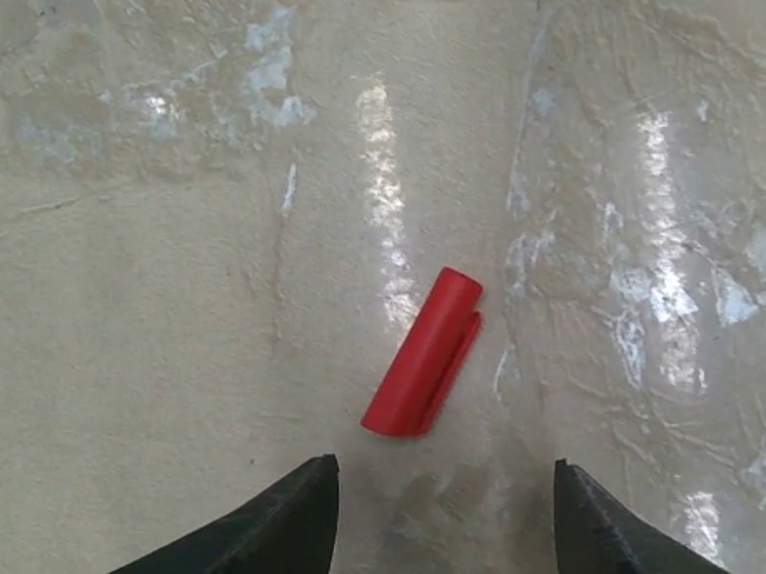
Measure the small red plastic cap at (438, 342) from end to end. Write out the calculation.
Physical span ≈ 4.1 cm
Edge pixels: (390, 434), (471, 279)
Span in pixels = √((471 − 390)² + (434 − 279)²) = 175 px
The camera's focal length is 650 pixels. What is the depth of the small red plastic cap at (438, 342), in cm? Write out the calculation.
Distance = focal length × physical span / span in pixels = 650 × 4.1 / 175 = 15.2 cm
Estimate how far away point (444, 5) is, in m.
0.155
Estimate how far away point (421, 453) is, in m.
0.160
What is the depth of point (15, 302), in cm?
16.2
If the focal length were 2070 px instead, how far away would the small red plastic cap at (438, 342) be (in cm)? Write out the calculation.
Distance = focal length × physical span / span in pixels = 2070 × 4.1 / 175 = 48.5 cm
